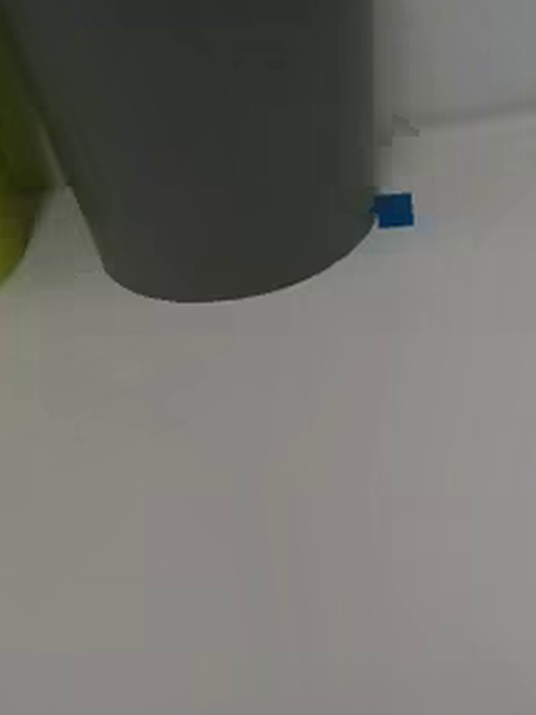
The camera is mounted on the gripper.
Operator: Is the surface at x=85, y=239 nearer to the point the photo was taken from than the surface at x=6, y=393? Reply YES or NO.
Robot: NO.
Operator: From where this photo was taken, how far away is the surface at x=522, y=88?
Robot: I'd say 61 cm.
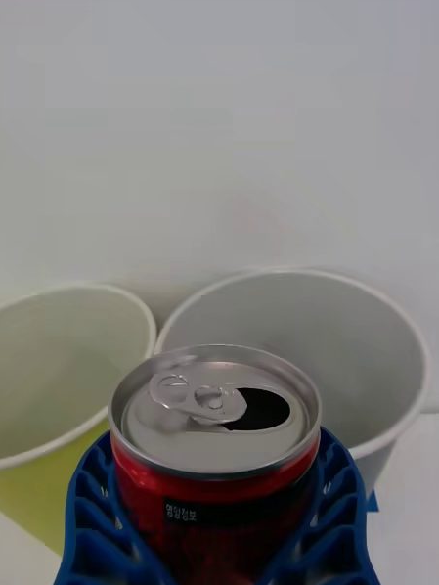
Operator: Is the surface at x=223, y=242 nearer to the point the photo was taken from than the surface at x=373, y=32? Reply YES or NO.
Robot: NO.
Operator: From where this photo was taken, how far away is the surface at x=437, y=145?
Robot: I'd say 32 cm.
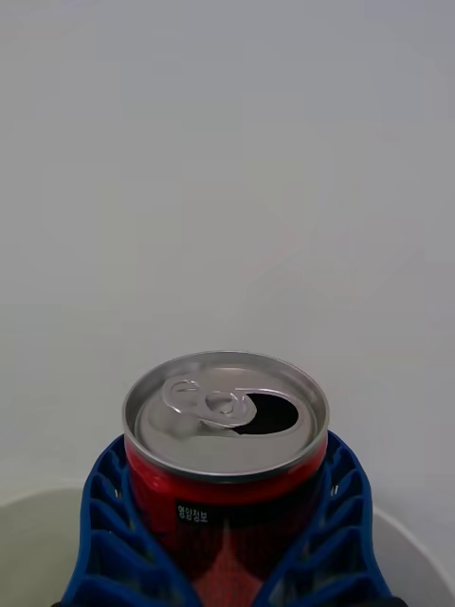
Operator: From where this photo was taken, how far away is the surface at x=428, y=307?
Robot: I'd say 27 cm.
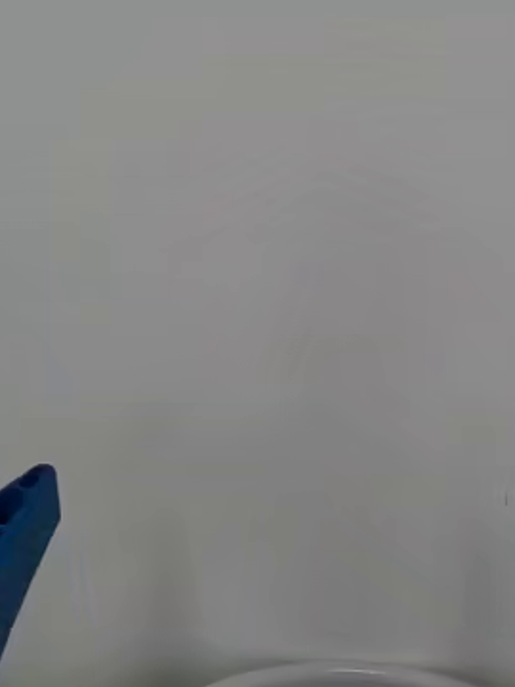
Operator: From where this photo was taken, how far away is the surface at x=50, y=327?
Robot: I'd say 23 cm.
